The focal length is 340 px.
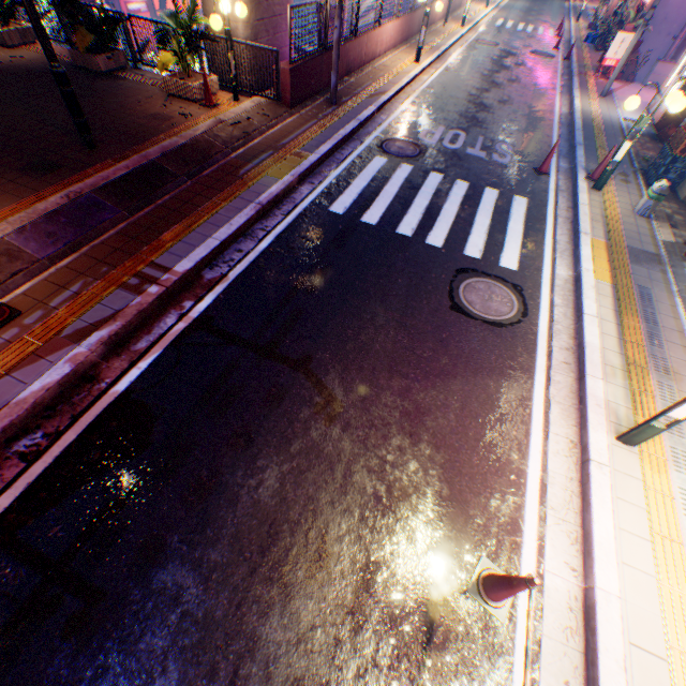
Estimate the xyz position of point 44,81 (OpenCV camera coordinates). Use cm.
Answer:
(-813, -710, 934)

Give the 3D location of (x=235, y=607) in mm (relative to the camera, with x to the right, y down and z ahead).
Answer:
(-989, 2425, 3148)

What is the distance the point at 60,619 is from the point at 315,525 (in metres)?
2.31

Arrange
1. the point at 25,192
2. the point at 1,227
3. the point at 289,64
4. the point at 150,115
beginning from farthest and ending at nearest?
the point at 289,64 > the point at 150,115 > the point at 25,192 > the point at 1,227

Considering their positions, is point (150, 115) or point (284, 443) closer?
point (284, 443)

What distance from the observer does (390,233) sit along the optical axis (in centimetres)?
713

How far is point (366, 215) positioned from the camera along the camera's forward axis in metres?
7.45

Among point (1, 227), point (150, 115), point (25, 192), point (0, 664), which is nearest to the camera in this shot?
point (0, 664)

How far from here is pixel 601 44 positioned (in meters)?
21.1

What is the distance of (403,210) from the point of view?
7730mm

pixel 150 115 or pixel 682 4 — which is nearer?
pixel 150 115

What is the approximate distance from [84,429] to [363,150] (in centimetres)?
912

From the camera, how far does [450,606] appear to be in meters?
3.31

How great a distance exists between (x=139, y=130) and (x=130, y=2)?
2966 centimetres

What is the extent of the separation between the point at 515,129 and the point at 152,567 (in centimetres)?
1482

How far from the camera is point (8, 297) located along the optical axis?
4852mm

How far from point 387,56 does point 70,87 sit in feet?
45.5

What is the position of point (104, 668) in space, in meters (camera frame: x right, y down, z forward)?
(-1.97, 2.68, 2.83)

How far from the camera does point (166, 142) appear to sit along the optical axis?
7.71m

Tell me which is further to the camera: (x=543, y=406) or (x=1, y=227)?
(x=1, y=227)

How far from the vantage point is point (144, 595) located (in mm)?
3139

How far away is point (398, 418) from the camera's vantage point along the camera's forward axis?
450cm

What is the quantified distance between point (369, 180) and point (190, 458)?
7.38 m
